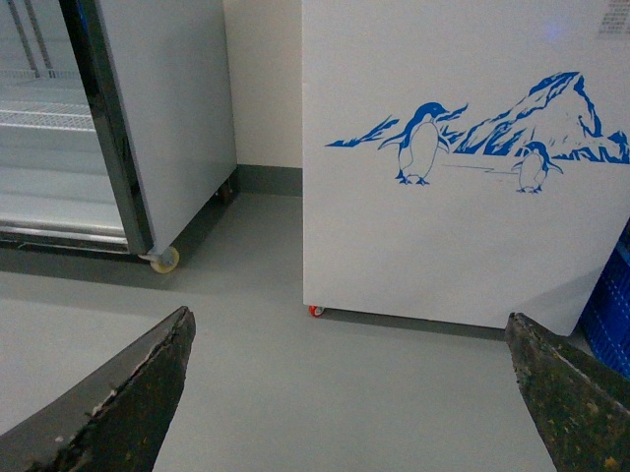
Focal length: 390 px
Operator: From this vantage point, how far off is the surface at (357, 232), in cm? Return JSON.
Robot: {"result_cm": 68.3}
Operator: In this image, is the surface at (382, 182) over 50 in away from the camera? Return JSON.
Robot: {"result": false}
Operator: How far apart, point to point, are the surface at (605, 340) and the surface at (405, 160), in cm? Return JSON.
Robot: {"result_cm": 51.2}
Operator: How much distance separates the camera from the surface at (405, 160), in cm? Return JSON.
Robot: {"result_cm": 60.1}
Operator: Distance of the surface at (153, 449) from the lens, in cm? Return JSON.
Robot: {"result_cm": 8.2}
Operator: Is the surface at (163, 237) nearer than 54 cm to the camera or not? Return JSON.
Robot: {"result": false}
